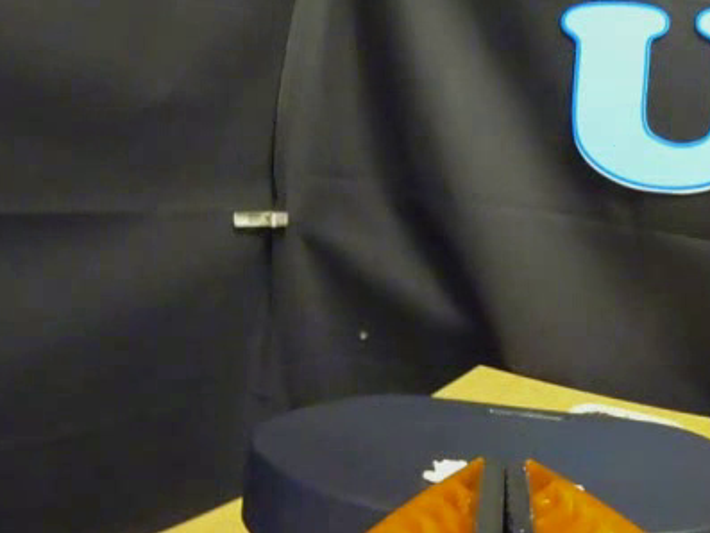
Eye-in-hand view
Operator: Can you see whether the surface at (304, 163) or the surface at (657, 127) is farther from the camera? Format: JSON
Robot: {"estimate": "surface at (304, 163)"}
Operator: Quick sanity check: the surface at (151, 329) more than 400 millimeters out from the camera? Format: JSON
Robot: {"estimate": true}
Operator: Report the point-to-point distance between the surface at (304, 163) and the surface at (321, 65). Answer in millimetres. Format: JSON
Robot: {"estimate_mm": 209}
